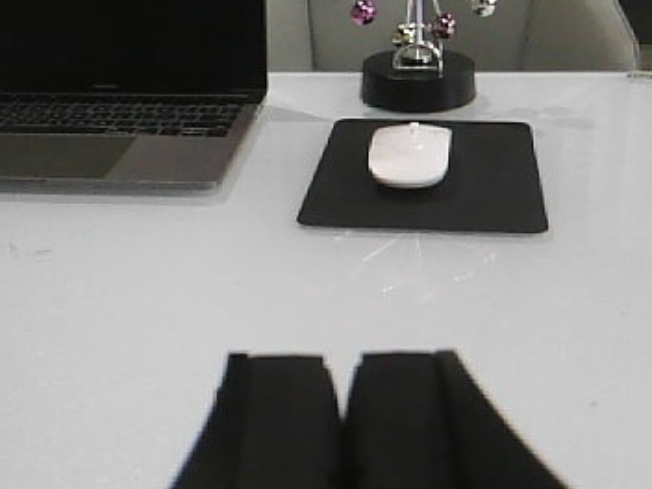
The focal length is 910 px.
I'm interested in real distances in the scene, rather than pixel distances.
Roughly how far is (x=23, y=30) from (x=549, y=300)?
1.829 ft

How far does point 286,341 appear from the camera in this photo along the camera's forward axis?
0.480 m

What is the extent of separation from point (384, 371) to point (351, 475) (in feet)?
0.067

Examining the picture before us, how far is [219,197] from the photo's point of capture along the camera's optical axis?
0.642m

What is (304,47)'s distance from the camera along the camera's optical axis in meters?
1.043

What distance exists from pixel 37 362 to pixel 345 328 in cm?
15.8

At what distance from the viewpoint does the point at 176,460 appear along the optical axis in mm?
402

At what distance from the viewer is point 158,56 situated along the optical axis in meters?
0.818

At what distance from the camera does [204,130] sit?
2.397 ft

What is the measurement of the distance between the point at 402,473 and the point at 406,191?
546mm

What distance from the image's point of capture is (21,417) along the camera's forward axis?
1.414ft

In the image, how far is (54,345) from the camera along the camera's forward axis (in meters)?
0.483

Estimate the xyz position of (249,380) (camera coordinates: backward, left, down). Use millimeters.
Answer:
(-111, 9, 16)

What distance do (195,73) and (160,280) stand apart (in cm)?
32.9

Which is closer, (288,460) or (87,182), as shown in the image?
(288,460)

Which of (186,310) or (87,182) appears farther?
(87,182)

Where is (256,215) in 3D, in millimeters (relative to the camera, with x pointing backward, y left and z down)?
(-613, 47, -19)

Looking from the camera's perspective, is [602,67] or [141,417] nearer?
[141,417]

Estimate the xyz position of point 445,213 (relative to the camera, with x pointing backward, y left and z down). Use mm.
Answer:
(-603, -79, -20)

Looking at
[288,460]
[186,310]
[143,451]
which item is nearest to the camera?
[288,460]

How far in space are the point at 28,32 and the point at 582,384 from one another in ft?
1.992

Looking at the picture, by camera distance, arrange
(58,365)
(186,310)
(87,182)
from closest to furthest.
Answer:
(58,365) → (186,310) → (87,182)

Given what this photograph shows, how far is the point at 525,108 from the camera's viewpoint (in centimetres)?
78.8
